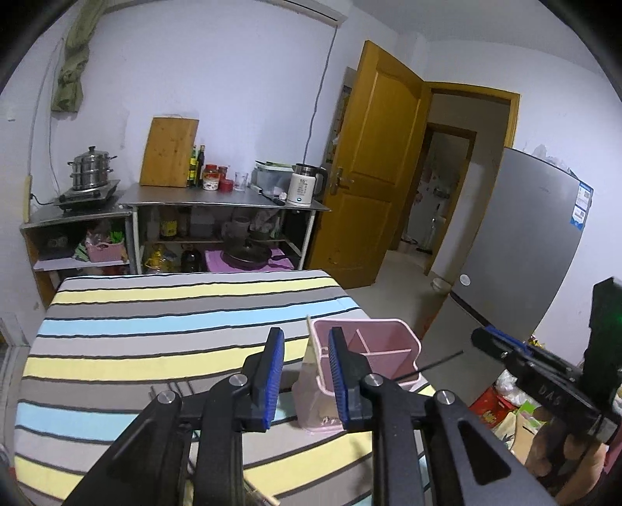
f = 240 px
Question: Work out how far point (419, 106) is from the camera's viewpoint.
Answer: Roughly 1.42 m.

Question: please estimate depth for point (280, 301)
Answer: Roughly 0.55 m.

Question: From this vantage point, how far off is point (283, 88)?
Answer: 1.28 m from the camera.

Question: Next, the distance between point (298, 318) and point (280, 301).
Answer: About 0.07 m apart.

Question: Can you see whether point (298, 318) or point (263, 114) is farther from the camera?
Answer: Farther: point (263, 114)

